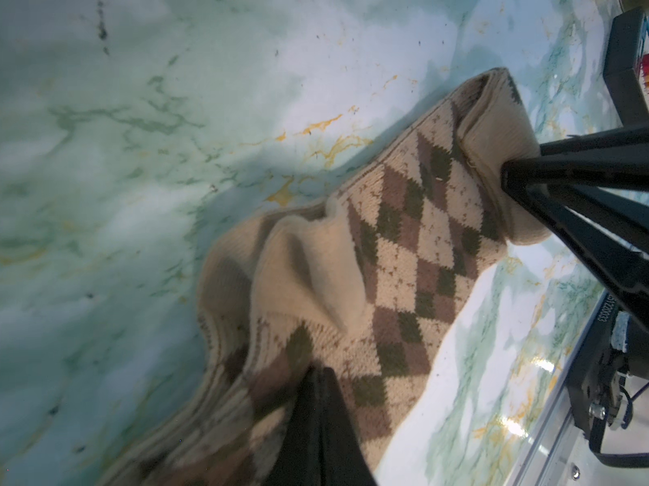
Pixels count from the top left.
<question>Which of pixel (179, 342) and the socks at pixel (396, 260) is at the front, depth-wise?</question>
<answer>pixel (179, 342)</answer>
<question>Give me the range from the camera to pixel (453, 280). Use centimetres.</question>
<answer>13.3cm</answer>
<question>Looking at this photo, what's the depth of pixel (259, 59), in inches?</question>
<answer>3.3in</answer>
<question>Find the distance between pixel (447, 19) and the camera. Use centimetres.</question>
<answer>13.0cm</answer>
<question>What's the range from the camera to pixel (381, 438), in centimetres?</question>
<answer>11.2cm</answer>
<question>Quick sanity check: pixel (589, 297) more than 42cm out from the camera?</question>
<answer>no</answer>
